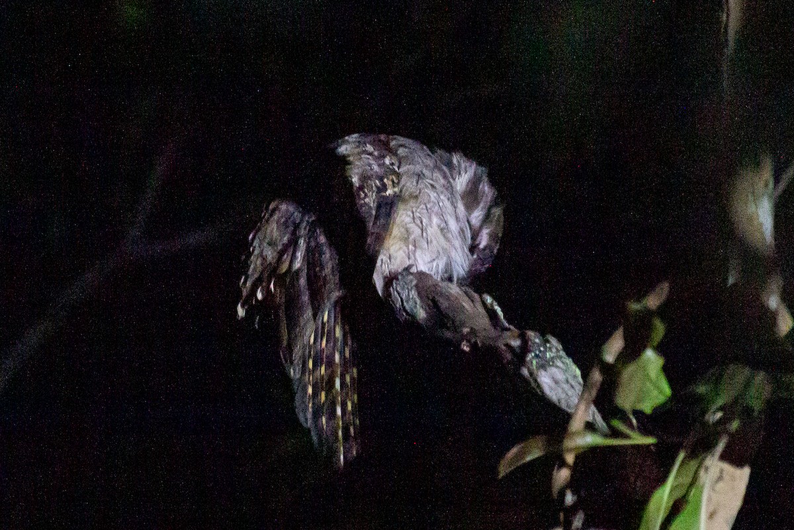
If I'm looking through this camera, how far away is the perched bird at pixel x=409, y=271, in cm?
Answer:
76.5 centimetres from the camera.
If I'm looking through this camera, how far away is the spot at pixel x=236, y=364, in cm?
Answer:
93.0 centimetres from the camera.
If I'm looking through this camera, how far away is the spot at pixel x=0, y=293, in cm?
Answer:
89.2 centimetres from the camera.
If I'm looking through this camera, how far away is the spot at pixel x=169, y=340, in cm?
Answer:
92.9 centimetres from the camera.
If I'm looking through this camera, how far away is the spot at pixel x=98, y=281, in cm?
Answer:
90.4 centimetres from the camera.
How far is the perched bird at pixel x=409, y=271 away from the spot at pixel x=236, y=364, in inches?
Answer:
10.6 inches
